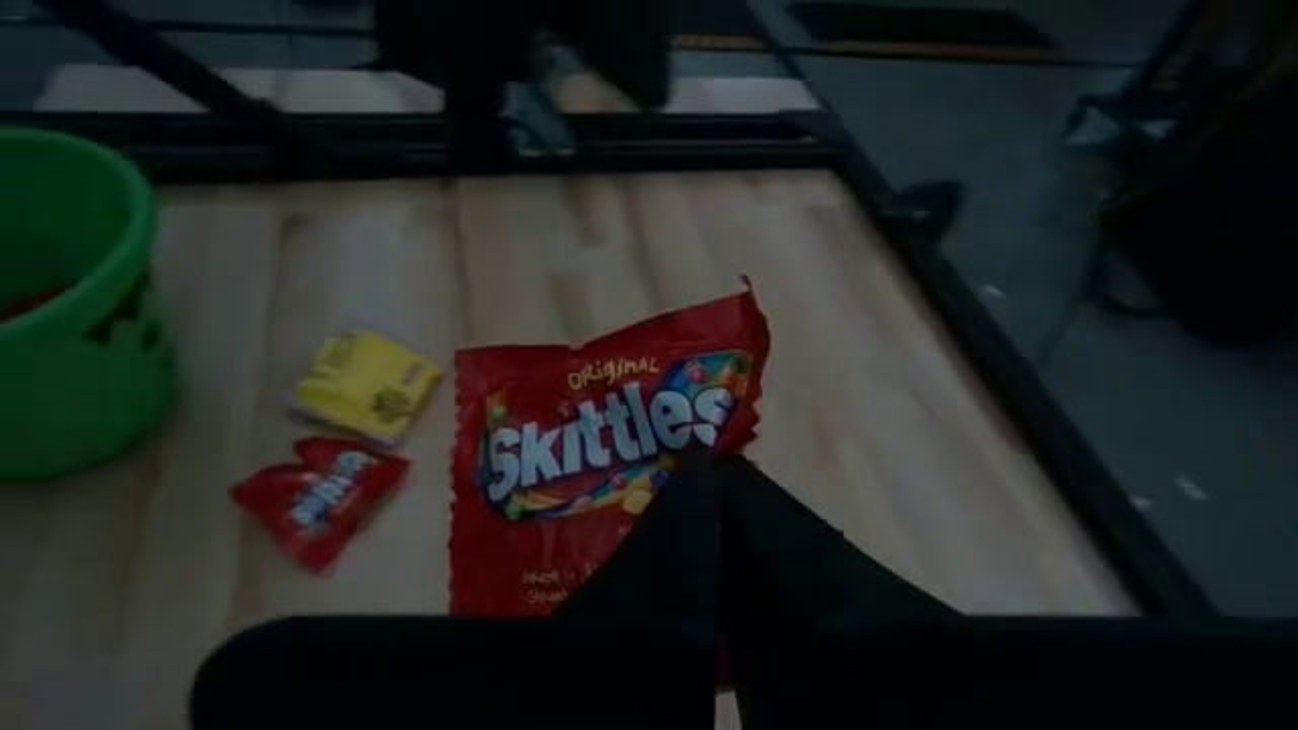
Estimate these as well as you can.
Is the yellow foil candy packet near column 368, row 384 less than 170 mm wide?
1. No
2. Yes
=> 2
compared to the green bucket near column 88, row 363, is the red candy packet near column 579, row 416 closer to or farther from the camera?
1. farther
2. closer
=> 2
Horizontal direction for moving the green bucket near column 88, row 363 to the red candy packet near column 579, row 416? (left/right)
1. left
2. right
=> 2
